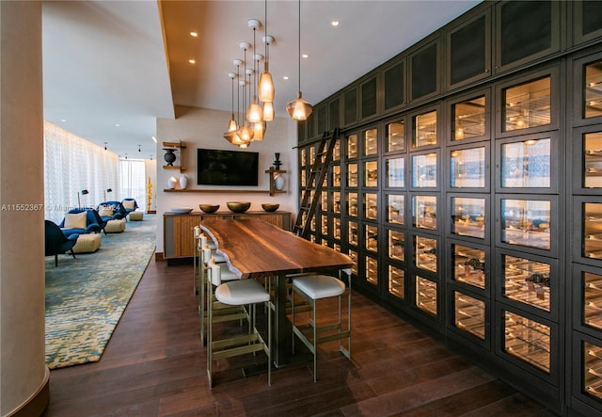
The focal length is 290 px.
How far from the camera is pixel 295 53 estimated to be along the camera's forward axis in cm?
346

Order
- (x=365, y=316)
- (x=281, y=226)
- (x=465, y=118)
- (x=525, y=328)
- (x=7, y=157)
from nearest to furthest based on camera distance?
1. (x=7, y=157)
2. (x=525, y=328)
3. (x=465, y=118)
4. (x=365, y=316)
5. (x=281, y=226)

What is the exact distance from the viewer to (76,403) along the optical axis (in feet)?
6.28

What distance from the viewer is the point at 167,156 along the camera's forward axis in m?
5.61

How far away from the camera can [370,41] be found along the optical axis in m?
3.13

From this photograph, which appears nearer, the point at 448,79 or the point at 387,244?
the point at 448,79

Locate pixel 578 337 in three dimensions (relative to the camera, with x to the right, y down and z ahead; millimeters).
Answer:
(1708, 795, 1801)

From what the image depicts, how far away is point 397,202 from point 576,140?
180 centimetres

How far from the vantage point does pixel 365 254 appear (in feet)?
12.9

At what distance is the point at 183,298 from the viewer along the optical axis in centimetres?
380

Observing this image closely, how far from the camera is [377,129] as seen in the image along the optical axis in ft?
12.2

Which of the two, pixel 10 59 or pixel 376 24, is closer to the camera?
pixel 10 59

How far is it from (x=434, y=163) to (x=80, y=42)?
3676mm

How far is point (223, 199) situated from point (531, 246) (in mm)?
5314

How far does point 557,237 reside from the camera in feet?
6.24

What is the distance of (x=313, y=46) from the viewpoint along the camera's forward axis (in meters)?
3.29

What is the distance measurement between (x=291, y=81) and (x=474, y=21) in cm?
253

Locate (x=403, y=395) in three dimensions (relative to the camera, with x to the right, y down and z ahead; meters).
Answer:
(0.70, 1.29, 2.01)

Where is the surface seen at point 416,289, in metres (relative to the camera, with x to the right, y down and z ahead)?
(1.22, 0.86, 3.10)

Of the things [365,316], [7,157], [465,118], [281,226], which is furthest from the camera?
[281,226]

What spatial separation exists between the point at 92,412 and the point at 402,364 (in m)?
2.20

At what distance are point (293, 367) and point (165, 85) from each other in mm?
3857

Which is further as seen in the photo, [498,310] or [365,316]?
[365,316]
